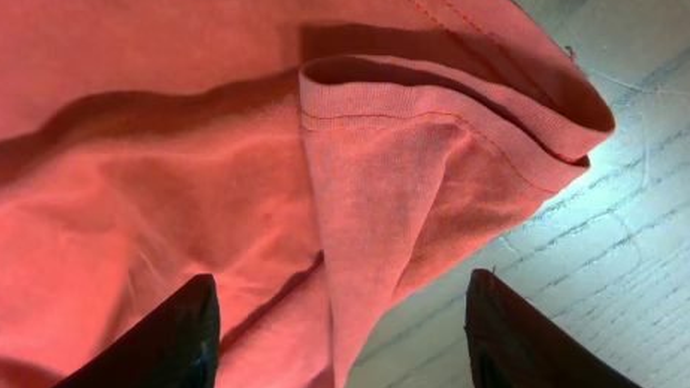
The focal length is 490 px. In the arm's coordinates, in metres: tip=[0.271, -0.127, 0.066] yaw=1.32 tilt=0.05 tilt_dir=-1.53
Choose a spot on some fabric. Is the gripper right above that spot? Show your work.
Fabric: pixel (209, 82)
Going straight down, the gripper lands at: (349, 156)
Offset right in the image ≈ -0.046 m
Offset up in the image ≈ 0.019 m
Image right, in the arm's axes = (cos(yaw), sin(yaw)) = (cos(1.32), sin(1.32)) = (0.248, 0.969)
Image up, in the arm's axes = (-sin(yaw), cos(yaw)) = (-0.969, 0.248)
Move = offset right × image right + offset up × image up = -0.046 × (0.248, 0.969) + 0.019 × (-0.969, 0.248) = (-0.030, -0.040) m
New position = tip + move = (0.271, -0.127) + (-0.030, -0.040) = (0.241, -0.167) m
Length of the move = √((-0.030)² + (-0.040)²) = 0.050 m
Lined up (within 0.02 m)? 0.050 ≥ 0.02, so no
